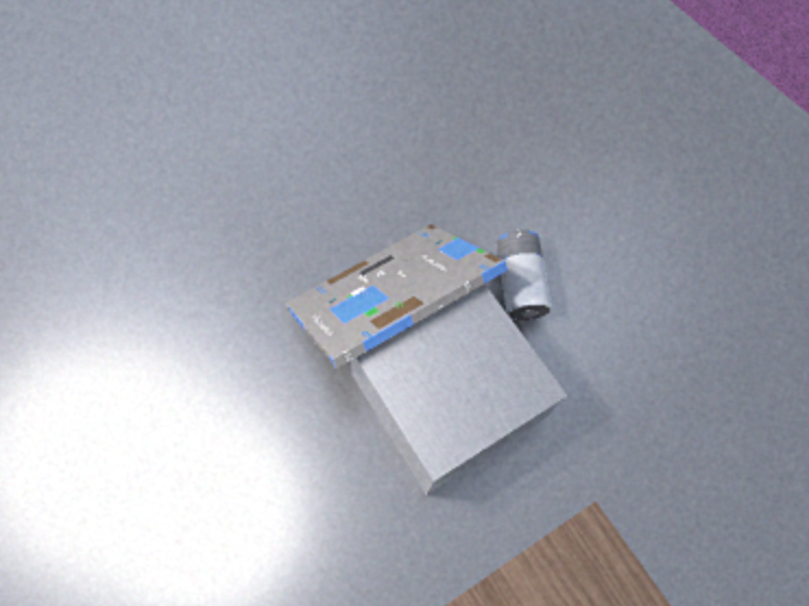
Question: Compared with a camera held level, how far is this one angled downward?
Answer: 67°

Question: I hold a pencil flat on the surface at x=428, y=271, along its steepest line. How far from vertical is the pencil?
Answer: 49°

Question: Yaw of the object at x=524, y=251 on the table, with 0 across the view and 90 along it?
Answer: 86°

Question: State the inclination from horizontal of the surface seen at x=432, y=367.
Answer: 0°

